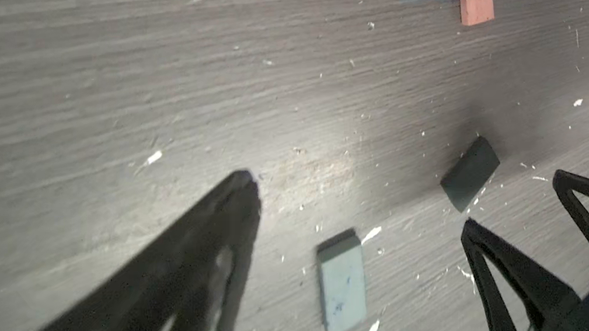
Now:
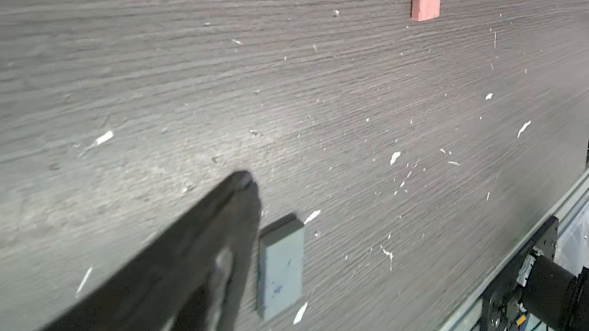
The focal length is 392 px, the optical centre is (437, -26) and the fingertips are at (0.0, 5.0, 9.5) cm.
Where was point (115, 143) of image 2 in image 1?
[165, 162]
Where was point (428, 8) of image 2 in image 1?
[478, 11]
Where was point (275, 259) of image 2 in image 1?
[333, 276]
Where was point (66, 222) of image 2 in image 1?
[131, 232]
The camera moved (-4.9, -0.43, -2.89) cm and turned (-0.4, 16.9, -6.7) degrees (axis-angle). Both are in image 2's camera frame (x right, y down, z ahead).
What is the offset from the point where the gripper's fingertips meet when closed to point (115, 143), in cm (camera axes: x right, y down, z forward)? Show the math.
Match in image 1: (165, 162)
Lens distortion: small
Without the rotation = (165, 162) rotated by (0.4, -16.9, 6.7) degrees = (-88, 169)
Shift in x = -88 - 115 = -203 px
Pixels from centre = -88 - 437 = -525 px
Depth = (focal length * move right - pixels from centre * move ahead) / shift = (392 * (-4.9) - (-525) * (-2.89)) / (-203) = (-1920.8 - 1517.25) / (-203) = -3438.05 / (-203) = 16.9 cm
Right of the camera ~ -13.9 cm
Down from the camera ~ 6.9 cm
From the fingertips = (right, down, depth) - fingertips = (-13.9, 6.9, 16.9) - (0.0, 5.0, 9.5) = (-13.9, 1.9, 7.4) cm
Is that point where the fingertips would close? no
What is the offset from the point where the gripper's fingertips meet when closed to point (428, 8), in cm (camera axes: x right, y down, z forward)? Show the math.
Match in image 1: (478, 11)
Lens distortion: small
Without the rotation = (478, 11) rotated by (0.4, -16.9, 6.7) degrees = (357, 6)
Shift in x = 357 - 428 = -71 px
Pixels from centre = 357 - 437 = -80 px
Depth = (focal length * move right - pixels from centre * move ahead) / shift = (392 * (-4.9) - (-80) * (-2.89)) / (-71) = (-1920.8 - 231.2) / (-71) = -2152 / (-71) = 30.3 cm
Right of the camera = (x - centre x) * depth / focal length = (428 - 437) * 30.3 / 392 = -0.7 cm
Down from the camera = (y - centre y) * depth / focal length = (8 - (-26)) * 30.3 / 392 = 2.6 cm
From the fingertips = (right, down, depth) - fingertips = (-0.7, 2.6, 30.3) - (0.0, 5.0, 9.5) = (-0.7, -2.4, 20.8) cm
Is that point where the fingertips would close? no
